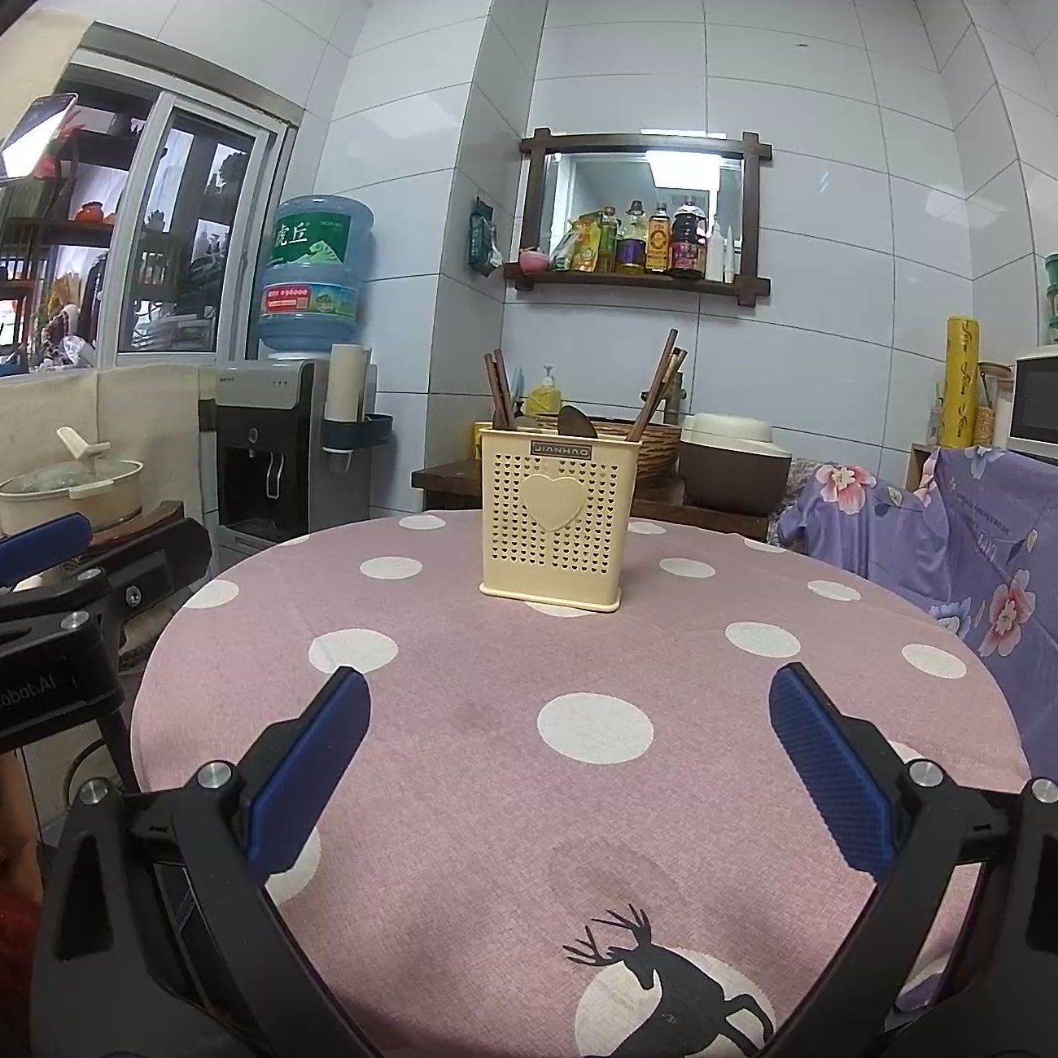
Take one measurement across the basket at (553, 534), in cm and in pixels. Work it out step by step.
Real size ≈ 12.9 cm
Edge pixels: (483, 509), (625, 527)
Size in the image = sqrt((625 - 483)^2 + (527 - 509)^2) = 143 px
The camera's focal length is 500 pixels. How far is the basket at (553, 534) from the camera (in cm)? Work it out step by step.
Depth = focal length * real size / size in the image = 500 * 12.9 / 143 = 45.1 cm
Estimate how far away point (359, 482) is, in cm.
118.5
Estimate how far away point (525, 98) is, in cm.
120.8
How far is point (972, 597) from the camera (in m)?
0.745
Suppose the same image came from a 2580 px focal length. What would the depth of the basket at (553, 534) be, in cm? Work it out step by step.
Depth = focal length * real size / size in the image = 2580 * 12.9 / 143 = 232.7 cm
